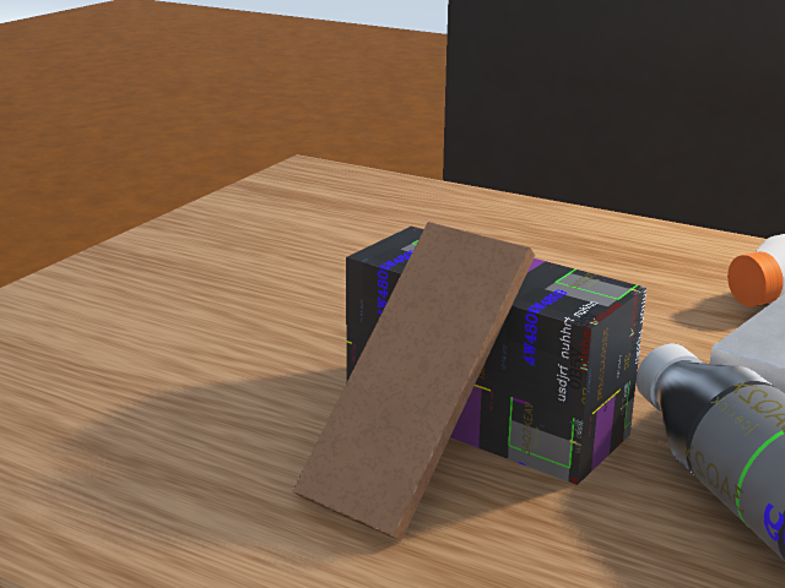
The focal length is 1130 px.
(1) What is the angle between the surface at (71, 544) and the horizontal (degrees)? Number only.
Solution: 0
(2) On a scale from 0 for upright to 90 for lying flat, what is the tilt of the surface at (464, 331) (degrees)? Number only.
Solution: 46
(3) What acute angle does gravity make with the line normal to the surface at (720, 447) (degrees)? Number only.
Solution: 68
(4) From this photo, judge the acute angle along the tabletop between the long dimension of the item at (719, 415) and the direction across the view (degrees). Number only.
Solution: 71
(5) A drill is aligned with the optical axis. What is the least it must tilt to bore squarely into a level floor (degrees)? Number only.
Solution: 66
